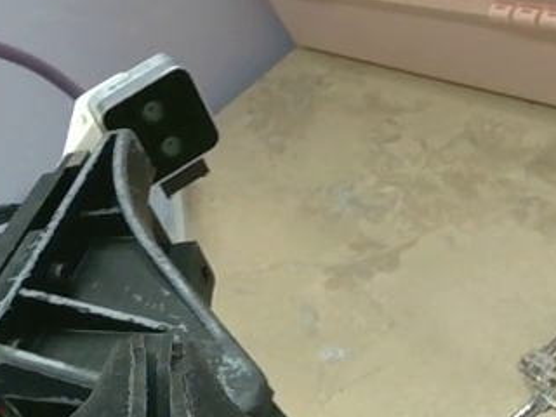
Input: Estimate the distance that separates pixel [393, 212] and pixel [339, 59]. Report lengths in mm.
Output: Roughly 236 mm
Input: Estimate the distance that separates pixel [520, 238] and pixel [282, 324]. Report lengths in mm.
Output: Roughly 177 mm
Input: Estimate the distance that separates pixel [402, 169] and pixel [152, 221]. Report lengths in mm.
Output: Roughly 406 mm
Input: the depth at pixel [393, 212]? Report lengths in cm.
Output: Roughly 60.9 cm
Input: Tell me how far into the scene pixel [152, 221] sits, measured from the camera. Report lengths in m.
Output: Roughly 0.262 m
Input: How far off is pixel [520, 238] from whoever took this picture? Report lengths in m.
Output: Roughly 0.546 m
